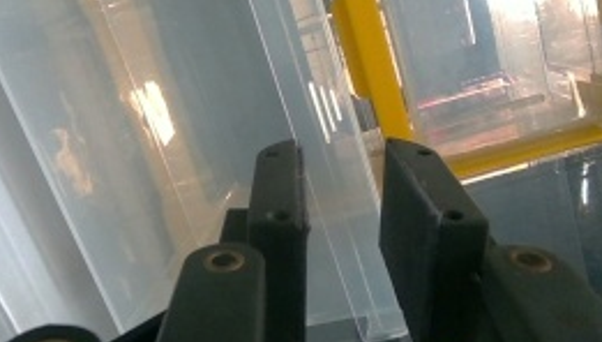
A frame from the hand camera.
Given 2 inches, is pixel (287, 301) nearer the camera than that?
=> Nope.
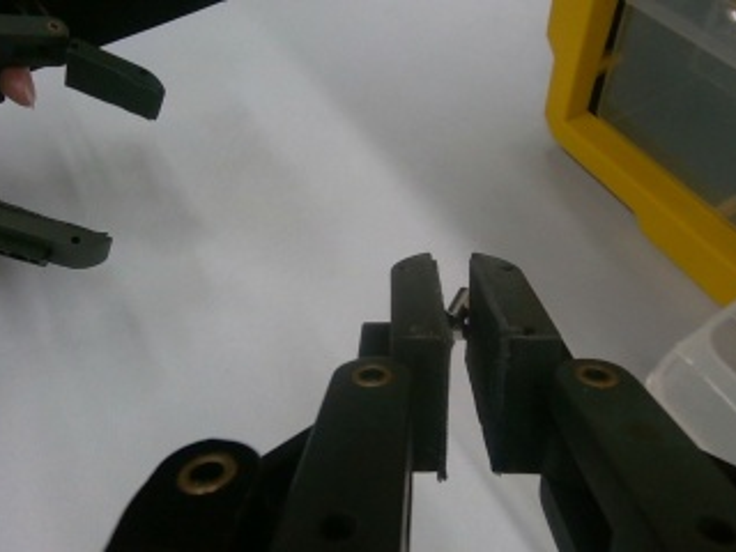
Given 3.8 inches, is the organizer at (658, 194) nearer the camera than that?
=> Nope.
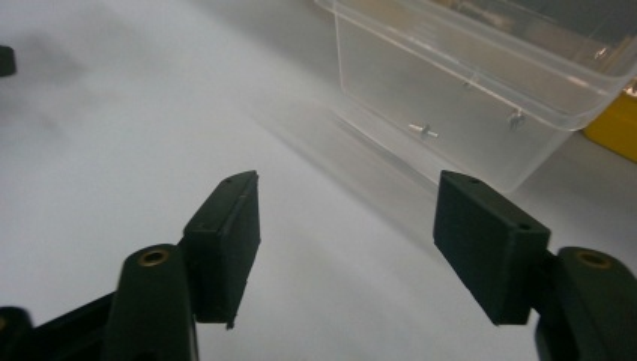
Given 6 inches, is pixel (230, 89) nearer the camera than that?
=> Nope.
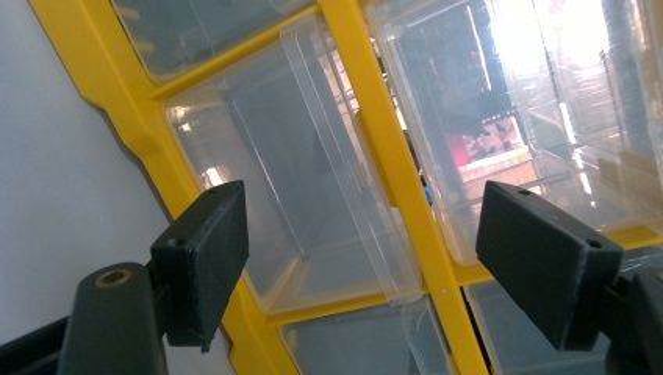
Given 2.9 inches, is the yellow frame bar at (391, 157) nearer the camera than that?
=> Nope.
